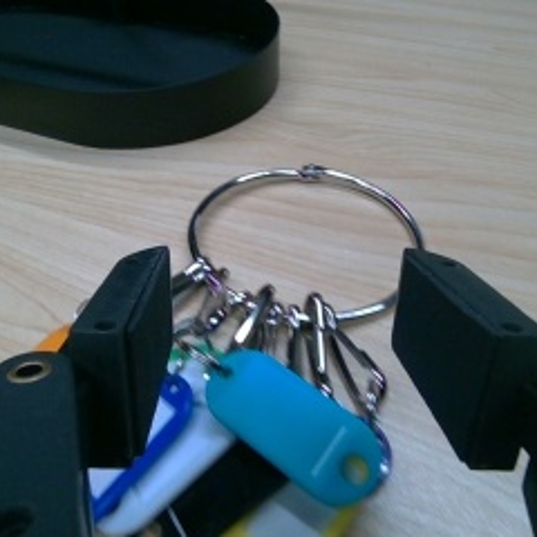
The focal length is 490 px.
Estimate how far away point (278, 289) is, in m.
0.173
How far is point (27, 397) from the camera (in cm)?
6.3
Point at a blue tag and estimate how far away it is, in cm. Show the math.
Location: (309, 437)
Opposite edges: (219, 370), (375, 487)
Span in the image = sqrt((375 - 219)**2 + (487 - 370)**2) = 195 px
Physical span ~ 4.6 cm
Distance = focal length * physical span / span in the image = 490 * 4.6 / 195 = 11.6 cm
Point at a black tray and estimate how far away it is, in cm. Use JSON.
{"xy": [101, 72], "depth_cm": 30.3}
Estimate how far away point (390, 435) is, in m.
0.134
